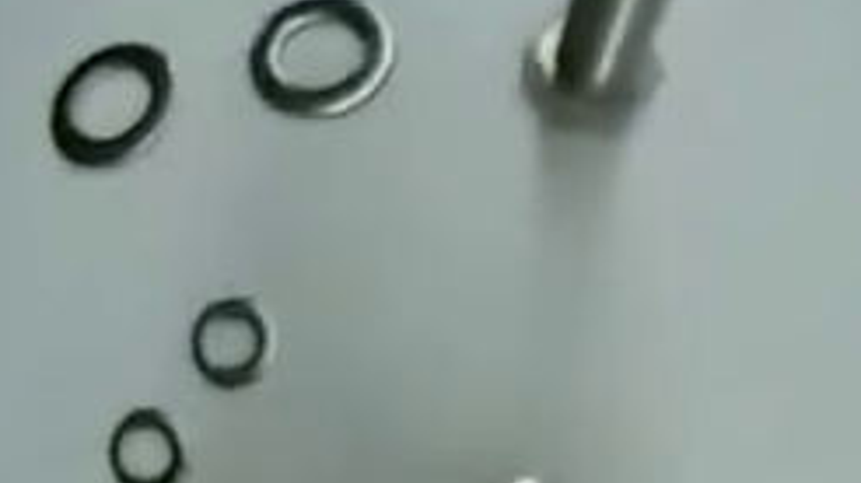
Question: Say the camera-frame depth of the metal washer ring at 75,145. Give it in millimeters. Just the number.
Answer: 163

